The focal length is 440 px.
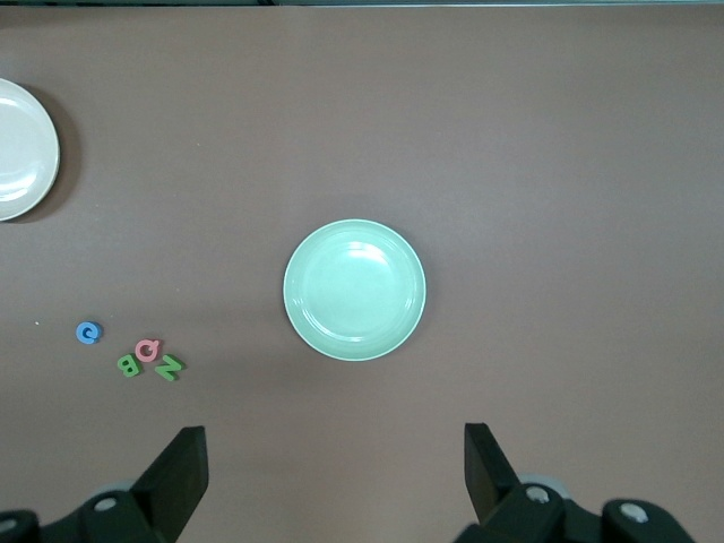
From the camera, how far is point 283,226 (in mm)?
631

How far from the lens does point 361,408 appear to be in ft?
2.114

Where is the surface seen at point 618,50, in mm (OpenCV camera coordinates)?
(362, -319, 619)

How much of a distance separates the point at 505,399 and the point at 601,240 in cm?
27.2

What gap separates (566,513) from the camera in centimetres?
9.9

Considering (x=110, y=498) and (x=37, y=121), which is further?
(x=37, y=121)

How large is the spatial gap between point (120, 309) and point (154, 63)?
0.357 m

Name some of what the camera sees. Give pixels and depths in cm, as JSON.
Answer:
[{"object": "mint green plate", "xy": [353, 289], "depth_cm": 63.2}, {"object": "cream-beige plate", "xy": [19, 146], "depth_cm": 61.4}]

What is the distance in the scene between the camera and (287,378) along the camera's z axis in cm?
64.2

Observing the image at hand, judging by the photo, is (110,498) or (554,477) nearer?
(110,498)

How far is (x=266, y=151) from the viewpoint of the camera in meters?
0.626

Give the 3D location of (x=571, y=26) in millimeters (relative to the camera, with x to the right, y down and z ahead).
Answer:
(295, -352, 618)

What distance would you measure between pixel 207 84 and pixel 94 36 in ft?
0.572

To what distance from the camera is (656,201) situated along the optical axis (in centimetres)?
63.0

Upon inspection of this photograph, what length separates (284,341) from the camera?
639mm

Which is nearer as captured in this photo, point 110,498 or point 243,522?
point 110,498

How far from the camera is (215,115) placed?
0.624 m

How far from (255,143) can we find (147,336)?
323mm
